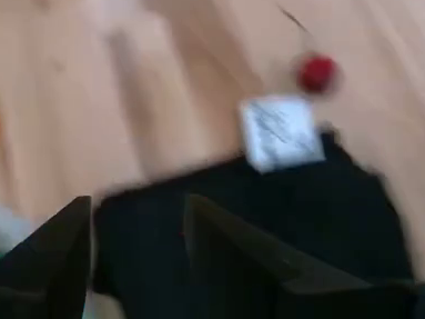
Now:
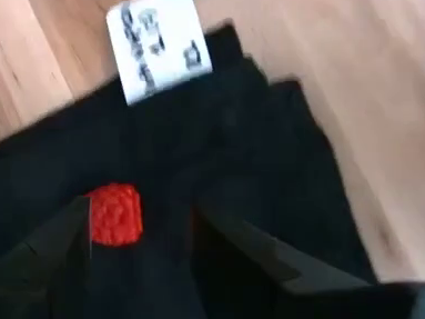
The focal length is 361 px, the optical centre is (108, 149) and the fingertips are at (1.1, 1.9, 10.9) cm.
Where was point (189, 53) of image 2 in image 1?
[305, 145]
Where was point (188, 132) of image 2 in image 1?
[299, 199]
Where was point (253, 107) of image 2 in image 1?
[346, 187]
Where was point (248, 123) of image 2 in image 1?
[343, 199]
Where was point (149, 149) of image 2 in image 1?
[270, 206]
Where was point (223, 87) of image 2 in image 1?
[328, 170]
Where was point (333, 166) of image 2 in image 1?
[398, 232]
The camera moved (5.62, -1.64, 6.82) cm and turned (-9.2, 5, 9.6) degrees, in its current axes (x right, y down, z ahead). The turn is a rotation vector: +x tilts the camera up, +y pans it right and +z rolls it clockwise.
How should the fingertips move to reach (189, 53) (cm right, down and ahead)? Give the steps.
In image 1: (305, 145)
Lens distortion: small
Corrected for the turn = (305, 145) rotated by (9.2, -5, -9.6) degrees = (262, 58)
Disparity in x = 262 - 189 = 73 px
Pixels from centre = 262 - 108 = 154 px
Depth = (focal length * move right - pixels from centre * move ahead) / disparity = (361 * 5.62 - 154 * 6.82) / 73 = (2028.82 - 1050.28) / 73 = 978.54 / 73 = 13.4 cm
Right of the camera = (x - centre x) * depth / focal length = (189 - 108) * 13.4 / 361 = 3.0 cm
Down from the camera = (y - centre y) * depth / focal length = (53 - 149) * 13.4 / 361 = -3.6 cm
Offset = (right, down, depth) - fingertips = (3.0, -3.6, 13.4) - (1.1, 1.9, 10.9) = (1.9, -5.5, 2.5) cm
Would the fingertips close on that exact spot? no
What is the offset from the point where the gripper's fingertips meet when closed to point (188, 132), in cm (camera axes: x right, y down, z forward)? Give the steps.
In image 1: (299, 199)
Lens distortion: small
Corrected for the turn = (299, 199) rotated by (9.2, -5, -9.6) degrees = (261, 112)
Disparity in x = 261 - 188 = 73 px
Pixels from centre = 261 - 108 = 153 px
Depth = (focal length * move right - pixels from centre * move ahead) / disparity = (361 * 5.62 - 153 * 6.82) / 73 = (2028.82 - 1043.46) / 73 = 985.36 / 73 = 13.5 cm
Right of the camera = (x - centre x) * depth / focal length = (188 - 108) * 13.5 / 361 = 3.0 cm
Down from the camera = (y - centre y) * depth / focal length = (132 - 149) * 13.5 / 361 = -0.6 cm
Offset = (right, down, depth) - fingertips = (3.0, -0.6, 13.5) - (1.1, 1.9, 10.9) = (1.9, -2.5, 2.6) cm
Would the fingertips close on that exact spot? no
